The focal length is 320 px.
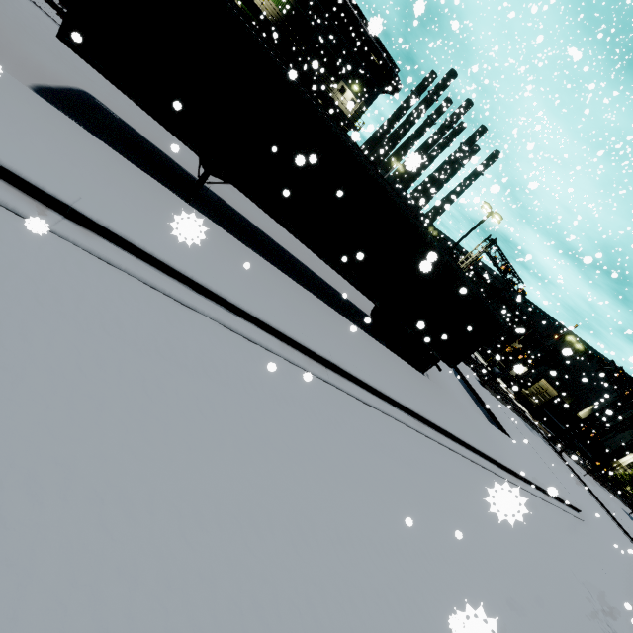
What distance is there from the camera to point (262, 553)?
3041 mm

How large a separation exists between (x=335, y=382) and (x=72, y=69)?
37.9ft

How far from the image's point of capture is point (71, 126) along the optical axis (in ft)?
18.6

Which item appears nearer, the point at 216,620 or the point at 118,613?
the point at 118,613

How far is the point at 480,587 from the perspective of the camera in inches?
210

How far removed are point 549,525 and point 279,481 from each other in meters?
12.7

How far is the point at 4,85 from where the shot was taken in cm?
501

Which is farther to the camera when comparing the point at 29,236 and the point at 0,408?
the point at 29,236

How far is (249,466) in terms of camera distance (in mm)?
3652

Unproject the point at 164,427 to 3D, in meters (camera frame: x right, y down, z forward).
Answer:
(-1.55, 1.14, 3.23)

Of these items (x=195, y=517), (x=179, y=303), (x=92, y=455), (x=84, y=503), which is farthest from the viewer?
(x=179, y=303)

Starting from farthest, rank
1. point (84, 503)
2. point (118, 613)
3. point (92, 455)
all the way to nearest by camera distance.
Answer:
point (92, 455) → point (84, 503) → point (118, 613)

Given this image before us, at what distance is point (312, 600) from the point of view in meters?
3.06

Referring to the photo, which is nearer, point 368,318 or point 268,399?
point 268,399

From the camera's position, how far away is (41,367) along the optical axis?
2766 millimetres

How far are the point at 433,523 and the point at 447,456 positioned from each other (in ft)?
10.8

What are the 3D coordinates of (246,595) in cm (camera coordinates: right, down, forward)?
(-59, 237, 269)

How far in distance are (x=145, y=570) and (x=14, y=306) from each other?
2607 millimetres

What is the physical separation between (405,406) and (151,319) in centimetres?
643

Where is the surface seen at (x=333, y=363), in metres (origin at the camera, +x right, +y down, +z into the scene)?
(0.37, 1.01, 6.78)

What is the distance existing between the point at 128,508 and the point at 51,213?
3.78 meters

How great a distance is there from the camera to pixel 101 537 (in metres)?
2.27

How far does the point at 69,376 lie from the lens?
2895 mm
